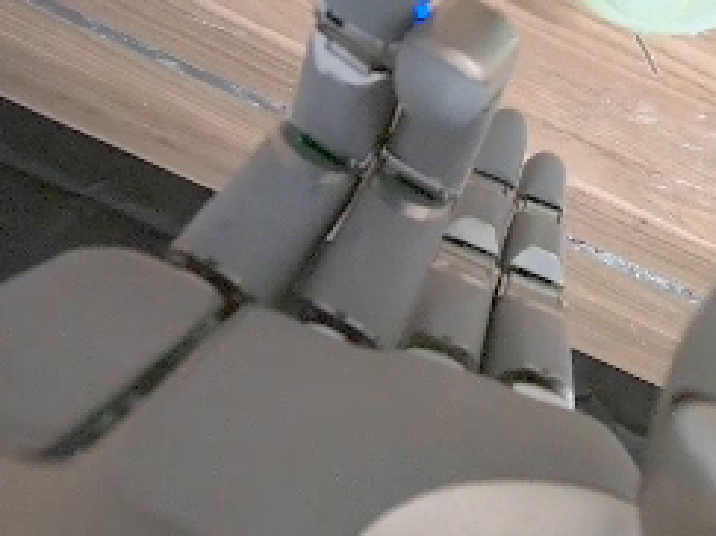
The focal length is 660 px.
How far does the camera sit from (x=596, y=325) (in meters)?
0.531

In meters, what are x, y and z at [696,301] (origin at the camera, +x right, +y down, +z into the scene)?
(0.219, 0.021, 0.394)

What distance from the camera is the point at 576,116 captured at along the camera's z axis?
10.49 inches

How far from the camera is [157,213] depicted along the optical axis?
63.9 cm

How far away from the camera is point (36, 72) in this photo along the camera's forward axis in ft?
1.748

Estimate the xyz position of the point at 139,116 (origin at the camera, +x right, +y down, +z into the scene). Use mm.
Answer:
(-156, -108, 528)

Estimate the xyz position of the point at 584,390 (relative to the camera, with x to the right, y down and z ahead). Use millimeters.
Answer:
(226, 111, 632)

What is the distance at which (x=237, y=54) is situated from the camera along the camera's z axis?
356 mm

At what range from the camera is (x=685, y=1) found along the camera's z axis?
0.150m

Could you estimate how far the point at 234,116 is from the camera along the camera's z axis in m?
0.443

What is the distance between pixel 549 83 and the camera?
25.4 centimetres

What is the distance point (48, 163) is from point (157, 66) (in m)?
0.271

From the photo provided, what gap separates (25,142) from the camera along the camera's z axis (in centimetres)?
64.8
